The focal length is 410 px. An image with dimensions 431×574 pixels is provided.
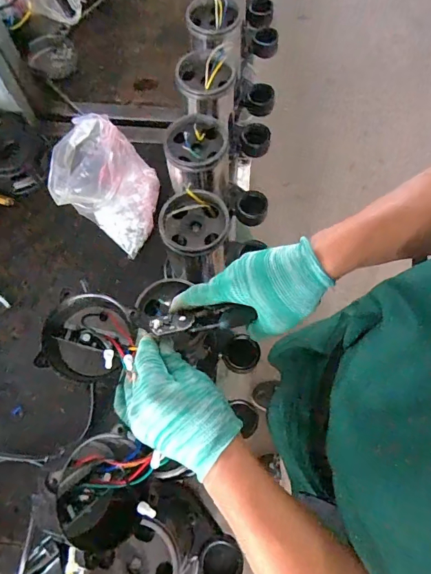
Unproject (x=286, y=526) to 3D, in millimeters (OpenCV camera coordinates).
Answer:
(58, 196, 332)

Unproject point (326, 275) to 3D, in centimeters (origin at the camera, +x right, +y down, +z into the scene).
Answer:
(10.9, -1.1, 39.8)

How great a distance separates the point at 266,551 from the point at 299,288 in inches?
9.01

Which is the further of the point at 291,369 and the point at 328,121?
the point at 328,121

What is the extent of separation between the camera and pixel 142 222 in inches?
27.17

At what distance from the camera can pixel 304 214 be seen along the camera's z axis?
1583mm

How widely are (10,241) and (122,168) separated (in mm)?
260

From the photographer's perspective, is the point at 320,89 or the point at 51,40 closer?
the point at 51,40

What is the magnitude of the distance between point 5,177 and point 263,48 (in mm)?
566

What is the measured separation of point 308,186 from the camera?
5.237 ft

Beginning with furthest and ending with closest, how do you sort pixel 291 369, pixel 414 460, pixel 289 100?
1. pixel 289 100
2. pixel 291 369
3. pixel 414 460

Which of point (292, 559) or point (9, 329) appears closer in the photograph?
point (292, 559)

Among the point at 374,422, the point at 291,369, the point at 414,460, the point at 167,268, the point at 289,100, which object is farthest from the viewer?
the point at 289,100

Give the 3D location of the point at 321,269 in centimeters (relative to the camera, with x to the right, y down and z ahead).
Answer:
(10.5, -1.7, 39.9)

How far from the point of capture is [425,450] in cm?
25.6

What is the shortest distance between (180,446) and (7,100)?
0.67 metres

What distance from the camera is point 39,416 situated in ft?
1.99

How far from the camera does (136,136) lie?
0.79 meters

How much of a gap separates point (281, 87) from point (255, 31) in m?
0.88

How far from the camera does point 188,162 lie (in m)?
0.55

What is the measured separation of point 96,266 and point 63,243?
0.07m

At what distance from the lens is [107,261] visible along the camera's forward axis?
700 millimetres

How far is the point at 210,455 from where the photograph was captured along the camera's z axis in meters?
0.36
